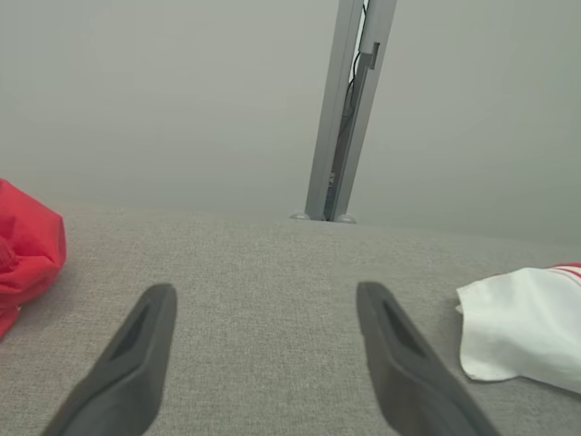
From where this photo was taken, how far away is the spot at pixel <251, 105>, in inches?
In this image, the depth of the spot at pixel <251, 105> is roughly 25.3 inches.
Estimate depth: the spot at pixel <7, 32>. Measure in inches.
By my estimate, the spot at pixel <7, 32> is 22.6 inches from the camera.
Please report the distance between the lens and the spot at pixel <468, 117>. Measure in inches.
The distance between the camera and the spot at pixel <468, 117> comes out to 26.6 inches.
